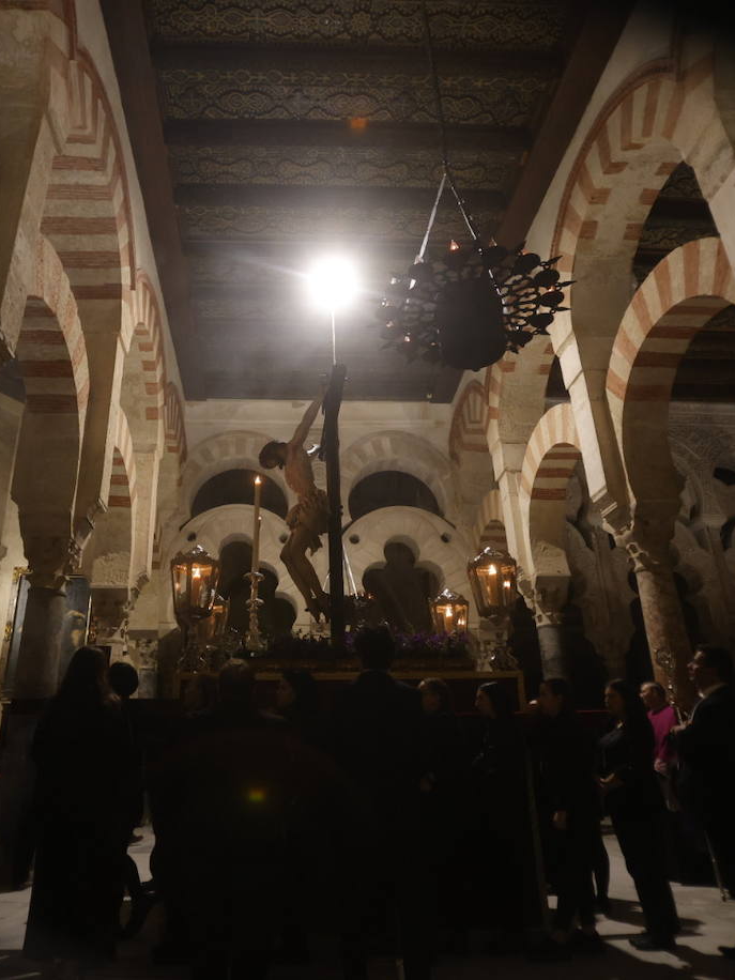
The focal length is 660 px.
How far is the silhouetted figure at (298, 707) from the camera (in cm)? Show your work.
Edges: (302, 668), (307, 742)
True span ≈ 27.6 cm
Span in pixels = √((307 - 302)² + (742 - 668)²) = 74 px
Distance from the camera = focal length · true span / span in pixels = 660 · 27.6 / 74 = 246.2 cm
